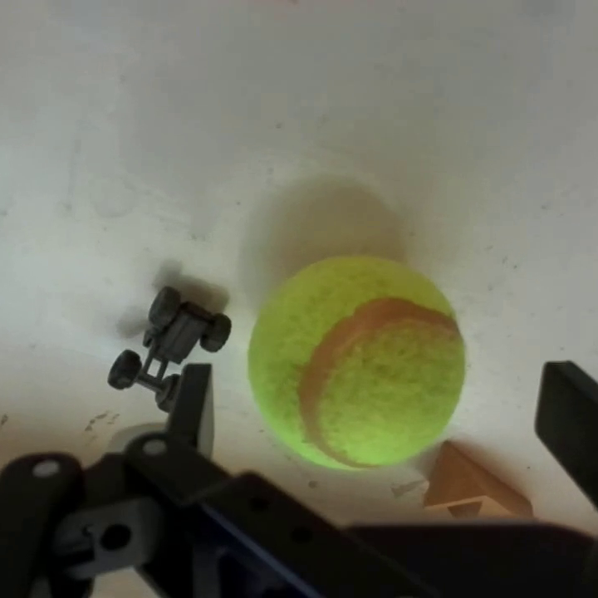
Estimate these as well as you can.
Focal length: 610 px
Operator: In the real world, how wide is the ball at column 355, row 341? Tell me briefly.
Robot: The span of the ball at column 355, row 341 from edge to edge is 6 cm.
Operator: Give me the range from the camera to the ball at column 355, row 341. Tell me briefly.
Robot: The ball at column 355, row 341 is at a depth of 15 cm.
